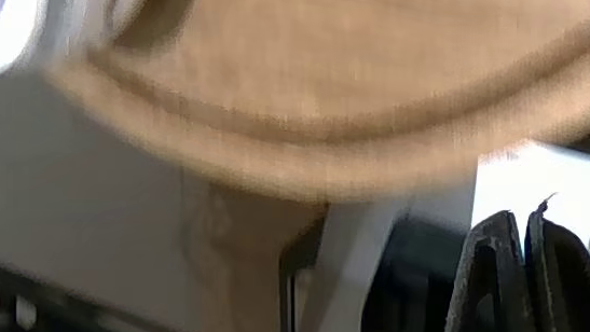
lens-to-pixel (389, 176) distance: 20.5 centimeters
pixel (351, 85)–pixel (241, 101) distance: 5.0 centimeters
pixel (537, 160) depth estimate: 54.6 centimeters
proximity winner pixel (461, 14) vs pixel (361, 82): pixel (461, 14)
